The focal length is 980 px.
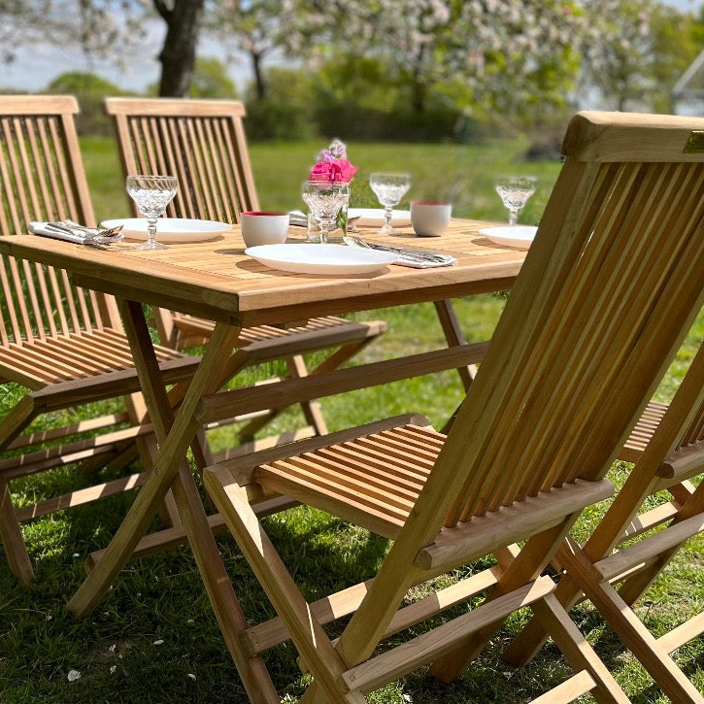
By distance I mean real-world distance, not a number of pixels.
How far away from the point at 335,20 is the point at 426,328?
286 cm

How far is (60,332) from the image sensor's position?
10.7 feet

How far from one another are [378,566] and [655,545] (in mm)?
897

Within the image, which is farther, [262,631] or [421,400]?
[421,400]

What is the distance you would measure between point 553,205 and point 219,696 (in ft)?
4.77

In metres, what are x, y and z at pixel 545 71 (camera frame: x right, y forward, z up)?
(1.78, 8.87, 2.59)

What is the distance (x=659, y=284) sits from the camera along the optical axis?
67.6 inches

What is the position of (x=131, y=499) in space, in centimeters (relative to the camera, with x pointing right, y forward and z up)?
(-72, 330, -48)

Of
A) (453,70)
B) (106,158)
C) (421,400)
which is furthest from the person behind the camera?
(106,158)

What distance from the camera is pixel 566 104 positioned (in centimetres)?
1515

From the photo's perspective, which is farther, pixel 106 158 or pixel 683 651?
pixel 106 158

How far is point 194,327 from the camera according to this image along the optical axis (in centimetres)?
334

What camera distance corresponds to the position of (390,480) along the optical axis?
2.00 m

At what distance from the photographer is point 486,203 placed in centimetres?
861

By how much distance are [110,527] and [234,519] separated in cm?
127

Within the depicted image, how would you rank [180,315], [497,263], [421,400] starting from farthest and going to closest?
1. [421,400]
2. [180,315]
3. [497,263]

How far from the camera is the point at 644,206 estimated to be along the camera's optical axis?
1.52 m

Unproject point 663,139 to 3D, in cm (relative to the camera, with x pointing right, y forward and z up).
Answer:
(47, 145, 32)

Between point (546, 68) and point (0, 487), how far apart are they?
22.7ft

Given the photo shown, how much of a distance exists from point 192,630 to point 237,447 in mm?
942

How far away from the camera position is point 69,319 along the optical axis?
342 centimetres

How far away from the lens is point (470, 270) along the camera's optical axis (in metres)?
2.20

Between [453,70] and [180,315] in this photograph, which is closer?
[180,315]
